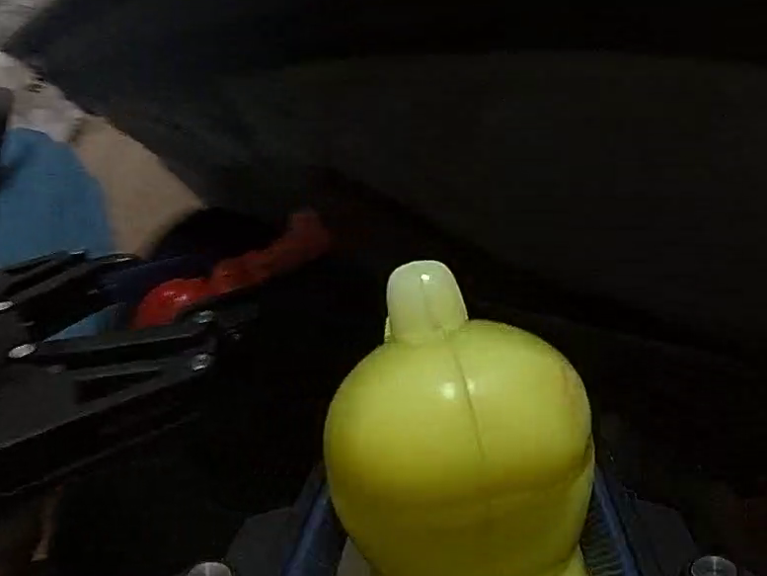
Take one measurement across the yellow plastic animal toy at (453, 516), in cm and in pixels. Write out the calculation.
Actual span ≈ 3.8 cm
Edges: (342, 523), (588, 508)
Apparent span = √((588 - 342)² + (523 - 508)²) = 246 px
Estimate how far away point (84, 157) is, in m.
1.007
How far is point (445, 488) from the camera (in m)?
0.079
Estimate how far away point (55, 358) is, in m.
0.123
